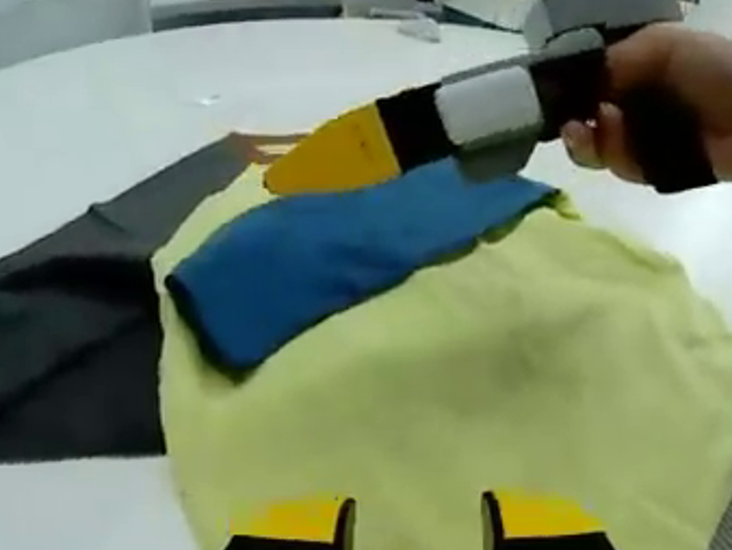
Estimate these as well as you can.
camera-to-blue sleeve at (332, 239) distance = 28.0 cm
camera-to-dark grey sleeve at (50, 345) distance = 19.2 cm
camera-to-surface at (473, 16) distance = 141.9 cm
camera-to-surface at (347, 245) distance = 27.7 cm
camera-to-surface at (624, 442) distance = 18.5 cm
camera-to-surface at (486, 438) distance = 18.5 cm
